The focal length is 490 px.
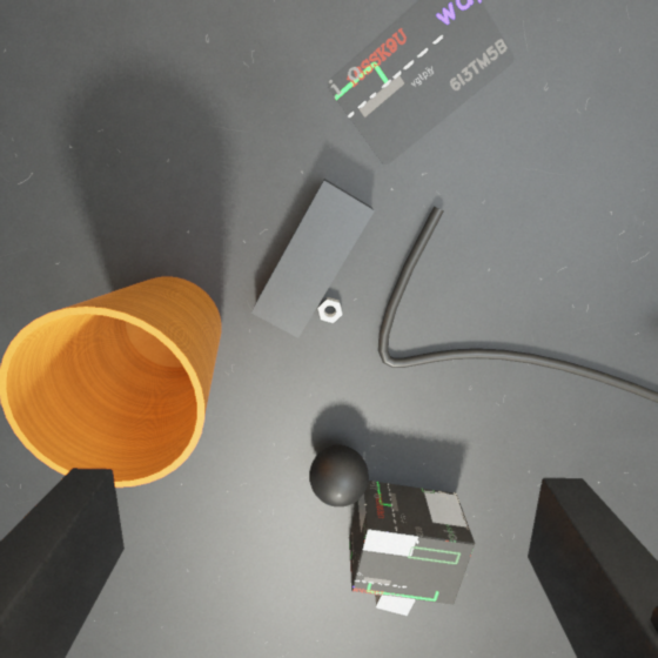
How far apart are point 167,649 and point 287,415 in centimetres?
24.7

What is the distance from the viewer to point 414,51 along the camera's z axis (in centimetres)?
25.9

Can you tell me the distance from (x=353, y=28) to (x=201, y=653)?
18.61 inches

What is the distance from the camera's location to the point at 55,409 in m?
0.24

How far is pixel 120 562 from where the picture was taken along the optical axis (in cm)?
37.9

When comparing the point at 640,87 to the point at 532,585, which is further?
the point at 532,585

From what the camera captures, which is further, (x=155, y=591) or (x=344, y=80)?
(x=155, y=591)

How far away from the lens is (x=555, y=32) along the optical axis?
10.10 inches

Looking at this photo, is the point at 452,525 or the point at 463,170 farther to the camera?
the point at 452,525

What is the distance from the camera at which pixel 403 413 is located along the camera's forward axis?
0.34 meters

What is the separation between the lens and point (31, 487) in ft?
1.17

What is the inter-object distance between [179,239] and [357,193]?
4.30 inches

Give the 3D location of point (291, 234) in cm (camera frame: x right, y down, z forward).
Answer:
(-2.2, -5.6, 29.3)

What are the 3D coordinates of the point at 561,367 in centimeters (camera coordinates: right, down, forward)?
(14.9, 2.4, 31.6)

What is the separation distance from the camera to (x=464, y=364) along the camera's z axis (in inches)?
12.69

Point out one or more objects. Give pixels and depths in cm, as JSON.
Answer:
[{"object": "cup", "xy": [115, 380], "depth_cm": 28.5}, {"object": "ball", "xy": [338, 476], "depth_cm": 30.9}, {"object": "nut", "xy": [326, 315], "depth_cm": 30.5}, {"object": "block", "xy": [313, 259], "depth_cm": 27.8}, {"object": "box", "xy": [409, 543], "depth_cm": 31.0}]

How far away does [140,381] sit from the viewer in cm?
29.7

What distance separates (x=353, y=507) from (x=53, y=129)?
1.011 ft
